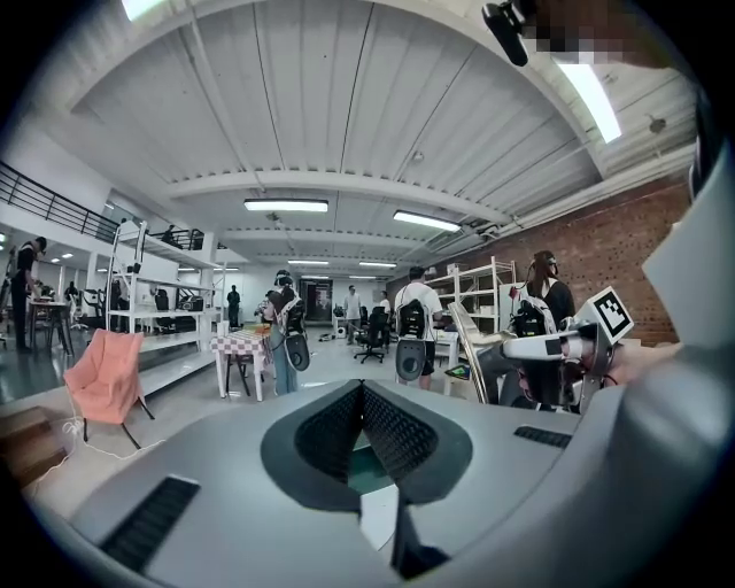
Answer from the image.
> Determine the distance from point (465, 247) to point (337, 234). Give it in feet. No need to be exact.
10
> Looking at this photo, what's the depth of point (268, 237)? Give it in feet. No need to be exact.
12
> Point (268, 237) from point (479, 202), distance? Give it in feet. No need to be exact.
14
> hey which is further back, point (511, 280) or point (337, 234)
point (337, 234)
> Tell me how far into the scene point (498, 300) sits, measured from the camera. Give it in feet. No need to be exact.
8
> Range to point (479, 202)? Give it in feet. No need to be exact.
8
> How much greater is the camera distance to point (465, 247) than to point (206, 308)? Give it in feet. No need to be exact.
4
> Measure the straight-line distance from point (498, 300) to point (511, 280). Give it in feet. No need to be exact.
2
